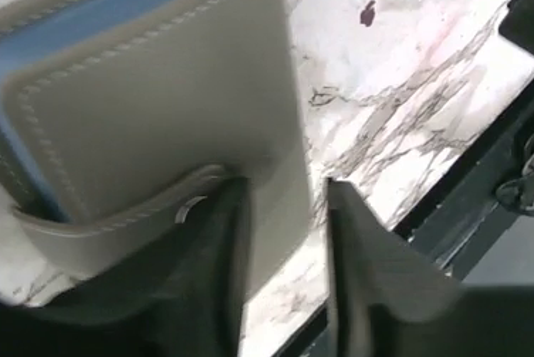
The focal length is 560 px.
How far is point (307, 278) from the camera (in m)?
0.26
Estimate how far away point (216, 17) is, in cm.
11.5
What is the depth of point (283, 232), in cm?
17.4
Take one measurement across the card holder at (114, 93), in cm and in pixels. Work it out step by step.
Physical size ≈ 7.2 cm
Opposite edges: (12, 196), (293, 79)
Apparent size = √((293 − 12)² + (196 − 79)²) = 304 px
